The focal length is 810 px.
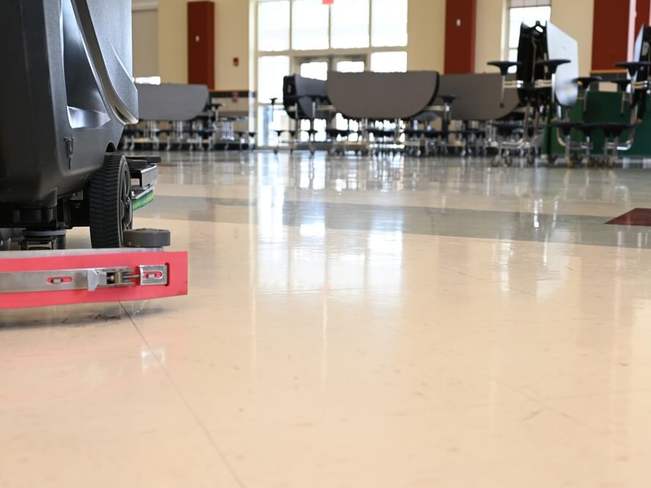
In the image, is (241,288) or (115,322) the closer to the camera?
(115,322)

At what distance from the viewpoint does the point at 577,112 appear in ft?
31.9

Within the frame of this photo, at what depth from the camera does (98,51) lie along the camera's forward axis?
1.63 metres

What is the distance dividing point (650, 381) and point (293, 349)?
0.51 m

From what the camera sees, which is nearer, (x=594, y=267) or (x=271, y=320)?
(x=271, y=320)

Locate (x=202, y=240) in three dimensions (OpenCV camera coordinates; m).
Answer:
(-0.38, -0.01, 2.47)

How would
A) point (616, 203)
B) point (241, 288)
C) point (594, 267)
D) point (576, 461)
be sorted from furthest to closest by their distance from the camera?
point (616, 203) → point (594, 267) → point (241, 288) → point (576, 461)

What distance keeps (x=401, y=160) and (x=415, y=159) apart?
795 millimetres

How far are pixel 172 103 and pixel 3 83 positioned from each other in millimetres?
13698

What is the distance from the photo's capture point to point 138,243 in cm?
147

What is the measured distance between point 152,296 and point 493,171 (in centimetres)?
626

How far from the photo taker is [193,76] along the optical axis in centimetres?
1860

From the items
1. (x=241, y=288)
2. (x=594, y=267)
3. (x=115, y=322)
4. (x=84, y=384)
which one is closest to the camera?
(x=84, y=384)

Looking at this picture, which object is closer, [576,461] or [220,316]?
[576,461]

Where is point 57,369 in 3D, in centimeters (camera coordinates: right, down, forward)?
(-37, 17, 112)

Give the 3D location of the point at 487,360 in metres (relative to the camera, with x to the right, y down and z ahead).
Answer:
(0.24, 0.17, 1.18)

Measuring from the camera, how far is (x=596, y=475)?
78 centimetres

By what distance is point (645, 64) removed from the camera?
7.71m

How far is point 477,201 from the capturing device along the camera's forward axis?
13.2 ft

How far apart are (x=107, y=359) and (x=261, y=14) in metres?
18.2

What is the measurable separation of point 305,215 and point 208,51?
16.1m

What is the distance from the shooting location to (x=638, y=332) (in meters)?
1.36

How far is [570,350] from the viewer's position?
1.24 m
